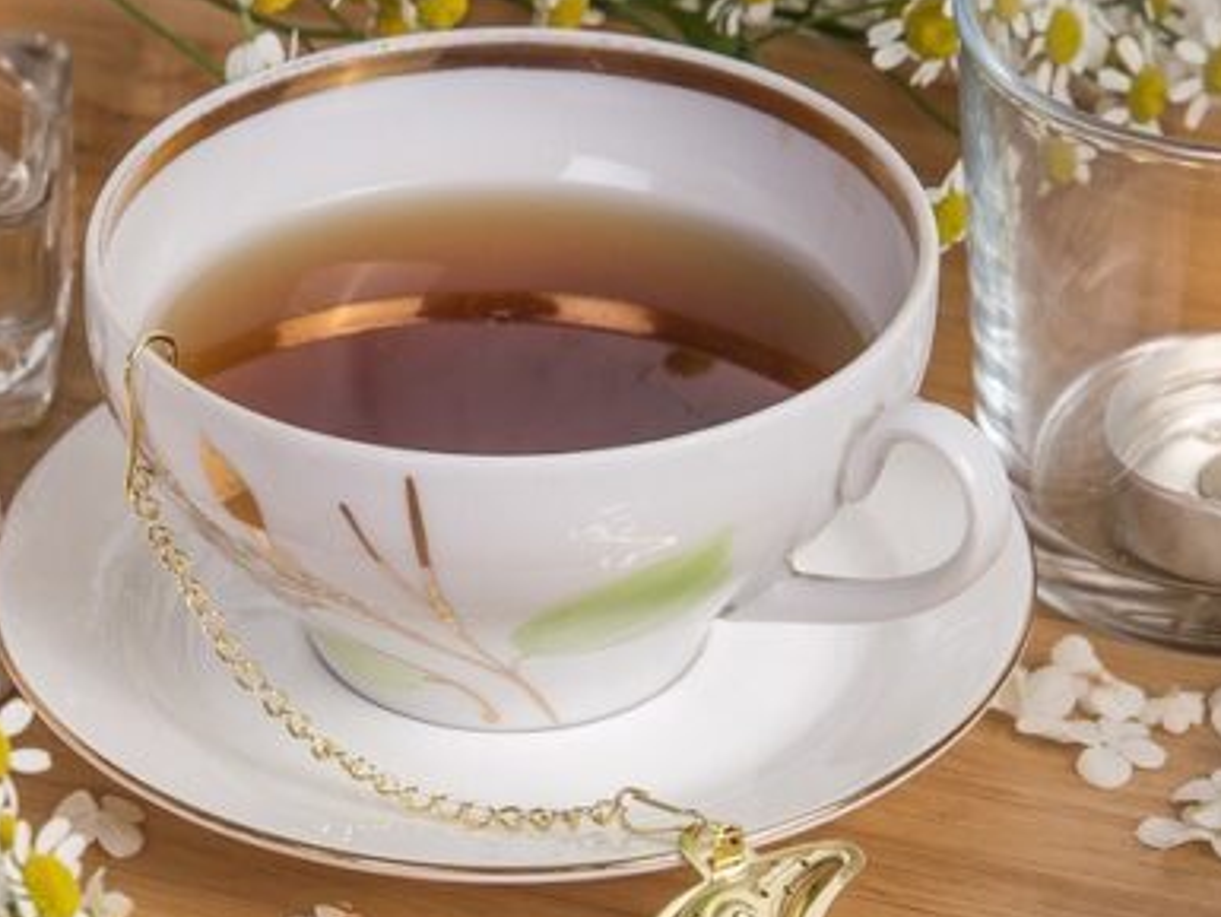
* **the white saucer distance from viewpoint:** 62.2 centimetres
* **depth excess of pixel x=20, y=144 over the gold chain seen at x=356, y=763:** 10.9 centimetres
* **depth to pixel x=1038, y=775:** 64.3 centimetres
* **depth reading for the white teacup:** 59.1 centimetres
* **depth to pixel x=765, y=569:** 61.4 centimetres
